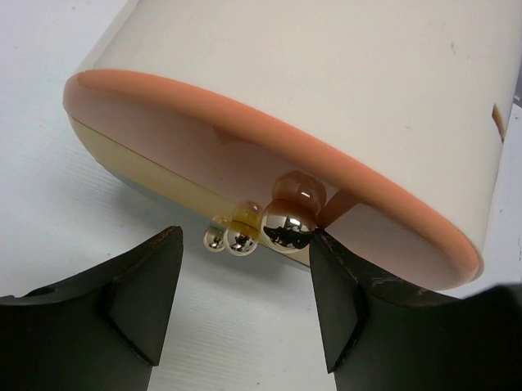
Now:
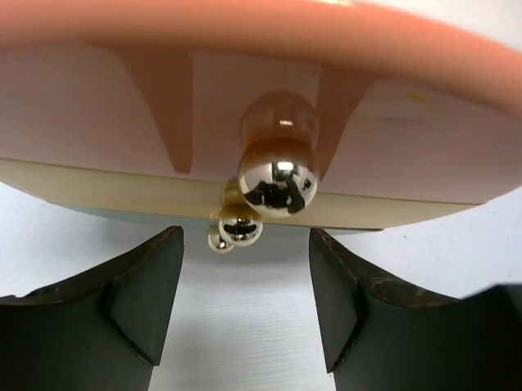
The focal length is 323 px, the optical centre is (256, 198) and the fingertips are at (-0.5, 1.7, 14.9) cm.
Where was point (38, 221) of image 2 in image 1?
[68, 165]
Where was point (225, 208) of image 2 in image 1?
[234, 222]
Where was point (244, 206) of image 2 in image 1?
[249, 226]
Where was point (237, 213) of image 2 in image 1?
[242, 229]
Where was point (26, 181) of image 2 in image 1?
[97, 145]
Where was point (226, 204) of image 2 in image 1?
[235, 220]
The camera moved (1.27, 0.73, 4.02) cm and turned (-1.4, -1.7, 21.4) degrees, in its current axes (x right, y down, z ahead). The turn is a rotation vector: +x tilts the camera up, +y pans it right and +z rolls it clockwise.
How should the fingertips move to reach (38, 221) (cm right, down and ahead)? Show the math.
Same point in image 1: (68, 165)
Lens distortion: small
Without the rotation = (68, 165) rotated by (1.4, 1.7, -21.4) degrees = (80, 226)
Parallax in x = 80 − 38 = 42 px
Pixels from centre = 80 − 256 = -176 px
Depth = (focal length × move right − pixels from centre × move ahead) / parallax = (323 × 1.27 − (-176) × 4.02) / 42 = (410.21 − (-707.52)) / 42 = 1117.73 / 42 = 26.6 cm
Right of the camera ≈ -18.1 cm
Down from the camera ≈ 1.9 cm
From the fingertips = (right, down, depth) − fingertips = (-18.1, 1.9, 26.6) − (-0.5, 1.7, 14.9) = (-17.6, 0.2, 11.7) cm
Between the fingers? no
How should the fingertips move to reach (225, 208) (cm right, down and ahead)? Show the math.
Same point in image 1: (234, 222)
Lens distortion: small
Without the rotation = (234, 222) rotated by (1.4, 1.7, -21.4) degrees = (252, 219)
Parallax in x = 252 − 225 = 27 px
Pixels from centre = 252 − 256 = -4 px
Depth = (focal length × move right − pixels from centre × move ahead) / parallax = (323 × 1.27 − (-4) × 4.02) / 27 = (410.21 − (-16.08)) / 27 = 426.29 / 27 = 15.8 cm
Right of the camera = (x − centre x) × depth / focal length = (225 − 256) × 15.8 / 323 = -1.5 cm
Down from the camera = (y − centre y) × depth / focal length = (208 − 198) × 15.8 / 323 = 0.5 cm
From the fingertips = (right, down, depth) − fingertips = (-1.5, 0.5, 15.8) − (-0.5, 1.7, 14.9) = (-1.0, -1.2, 0.9) cm
Between the fingers? maybe
